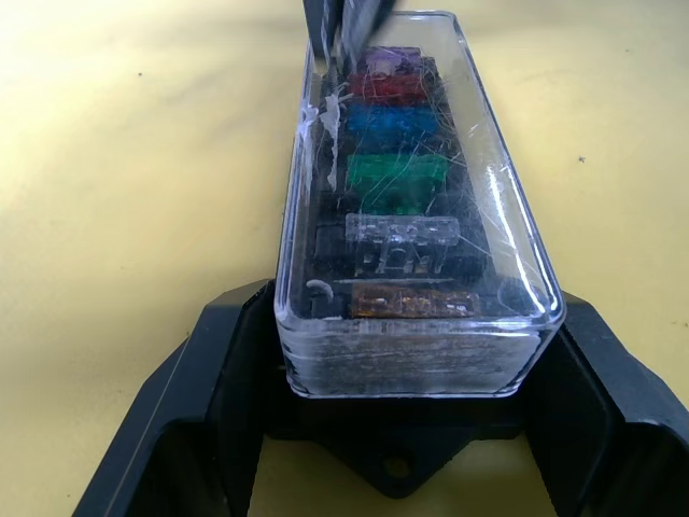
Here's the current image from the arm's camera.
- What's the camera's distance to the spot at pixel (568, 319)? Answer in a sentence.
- The camera is 0.070 meters from the spot at pixel (568, 319).
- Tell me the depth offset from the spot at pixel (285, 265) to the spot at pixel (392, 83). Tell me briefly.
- About 0.047 meters.
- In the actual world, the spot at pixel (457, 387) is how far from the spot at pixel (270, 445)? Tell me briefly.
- Best guess: 0.039 meters.
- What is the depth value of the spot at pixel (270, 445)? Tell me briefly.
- About 0.084 meters from the camera.
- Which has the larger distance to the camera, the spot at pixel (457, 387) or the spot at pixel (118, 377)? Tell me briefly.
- The spot at pixel (118, 377).
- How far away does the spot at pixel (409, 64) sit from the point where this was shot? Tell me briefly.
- 0.125 meters from the camera.
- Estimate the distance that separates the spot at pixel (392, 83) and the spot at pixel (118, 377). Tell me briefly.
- 0.102 meters
